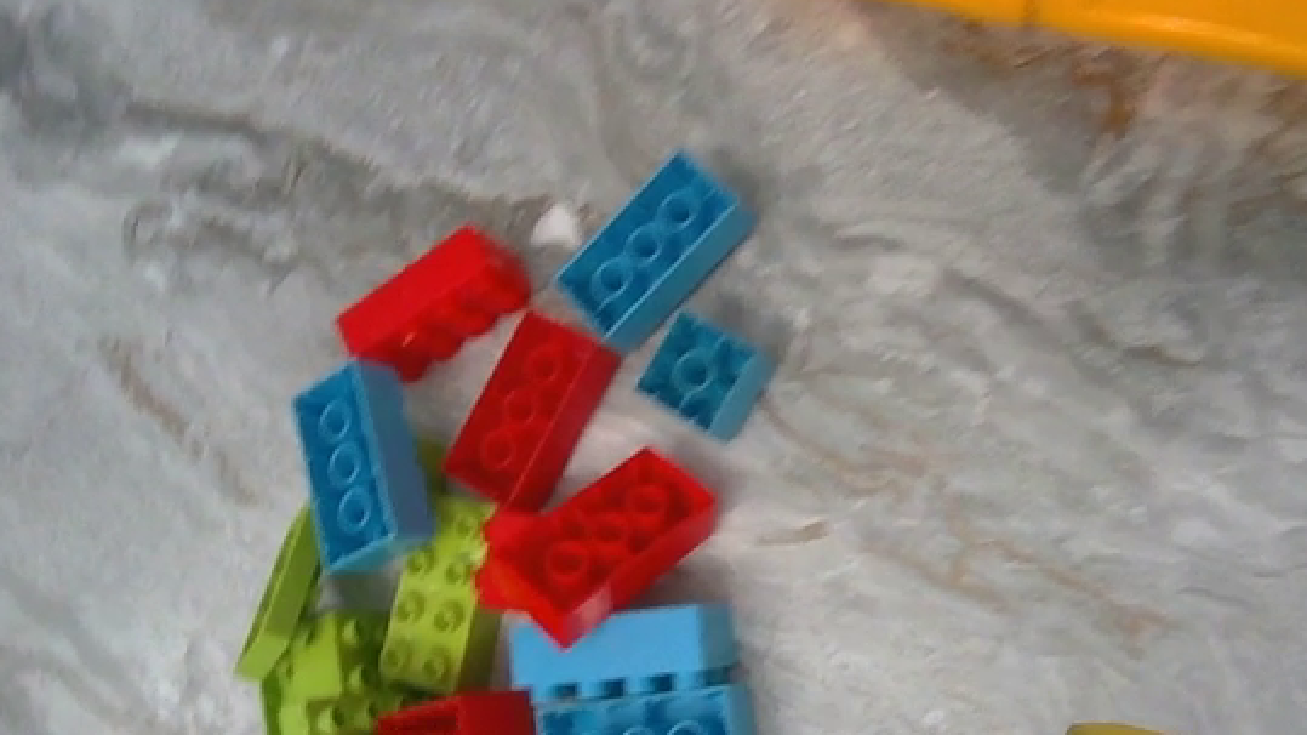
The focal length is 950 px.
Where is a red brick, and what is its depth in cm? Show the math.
Pixel: (597, 544)
Edges: (491, 607), (685, 470)
Size in pixels = √((685 − 491)² + (607 − 470)²) = 237 px
Actual size ≈ 7.5 cm
Distance = focal length × actual size ÷ size in pixels = 950 × 7.5 ÷ 237 = 30.1 cm
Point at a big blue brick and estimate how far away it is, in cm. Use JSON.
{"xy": [638, 709], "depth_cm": 29.4}
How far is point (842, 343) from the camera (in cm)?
31.4
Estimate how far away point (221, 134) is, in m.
0.421
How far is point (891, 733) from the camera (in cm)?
28.6
